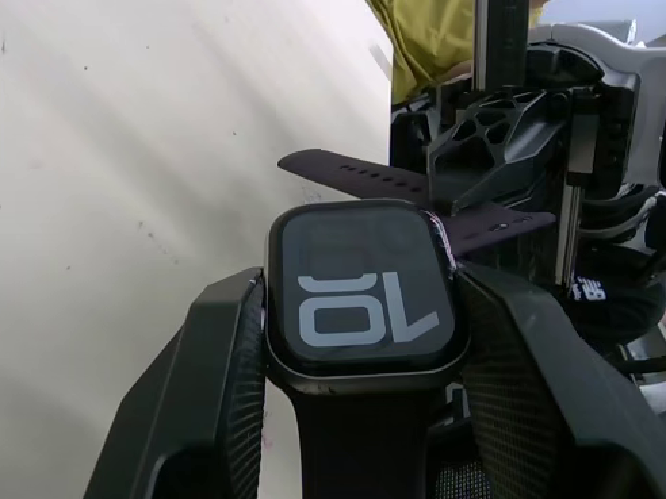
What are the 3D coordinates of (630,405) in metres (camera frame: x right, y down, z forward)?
(0.033, 0.017, 0.060)

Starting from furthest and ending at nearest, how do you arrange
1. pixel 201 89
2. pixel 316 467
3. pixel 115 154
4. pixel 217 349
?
pixel 201 89, pixel 115 154, pixel 316 467, pixel 217 349

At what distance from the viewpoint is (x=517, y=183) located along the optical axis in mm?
140

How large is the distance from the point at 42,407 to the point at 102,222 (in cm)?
5.4

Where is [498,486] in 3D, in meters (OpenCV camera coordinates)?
(0.024, 0.035, 0.080)

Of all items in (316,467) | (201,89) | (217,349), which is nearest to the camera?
(217,349)

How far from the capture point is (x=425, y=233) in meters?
0.102

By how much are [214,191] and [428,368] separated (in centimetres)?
13.5

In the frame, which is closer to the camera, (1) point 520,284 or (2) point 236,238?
(1) point 520,284

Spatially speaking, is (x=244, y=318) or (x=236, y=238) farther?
(x=236, y=238)

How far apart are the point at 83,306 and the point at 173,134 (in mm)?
84

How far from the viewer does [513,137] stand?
14.1 cm

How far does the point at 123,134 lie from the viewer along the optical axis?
0.560ft

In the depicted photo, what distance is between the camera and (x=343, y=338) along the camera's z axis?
0.087m

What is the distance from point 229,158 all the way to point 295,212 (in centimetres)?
12.1

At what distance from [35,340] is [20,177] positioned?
43 millimetres

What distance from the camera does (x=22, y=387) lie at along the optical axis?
11.1cm

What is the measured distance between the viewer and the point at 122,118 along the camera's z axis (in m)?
0.173

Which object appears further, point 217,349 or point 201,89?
point 201,89

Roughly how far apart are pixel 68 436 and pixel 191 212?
0.285 ft

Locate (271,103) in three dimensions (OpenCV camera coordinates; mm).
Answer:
(-32, -76, 275)

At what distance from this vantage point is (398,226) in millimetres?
103

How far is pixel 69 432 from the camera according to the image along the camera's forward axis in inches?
4.55
